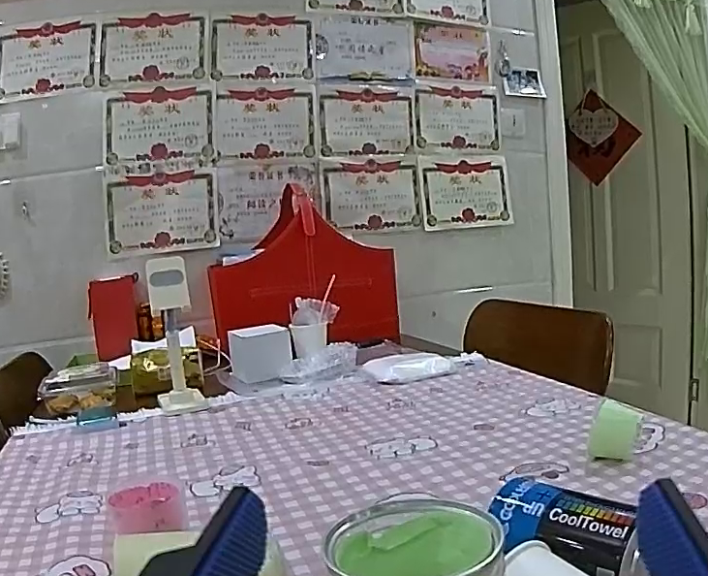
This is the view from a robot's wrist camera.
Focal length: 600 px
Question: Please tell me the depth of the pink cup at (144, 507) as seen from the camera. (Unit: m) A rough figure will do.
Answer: I'd say 0.4 m.

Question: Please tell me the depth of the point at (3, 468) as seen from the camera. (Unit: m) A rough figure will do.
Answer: I'd say 0.7 m.

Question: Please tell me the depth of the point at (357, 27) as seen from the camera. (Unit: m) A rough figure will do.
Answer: I'd say 1.5 m.

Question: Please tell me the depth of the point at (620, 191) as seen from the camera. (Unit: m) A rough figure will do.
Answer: I'd say 2.4 m.

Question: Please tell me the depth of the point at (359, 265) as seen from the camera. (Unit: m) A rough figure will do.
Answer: I'd say 1.3 m.

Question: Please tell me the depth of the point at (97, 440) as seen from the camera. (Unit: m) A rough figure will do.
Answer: I'd say 0.8 m.

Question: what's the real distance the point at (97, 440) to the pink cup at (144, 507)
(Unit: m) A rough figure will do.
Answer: Around 0.4 m.

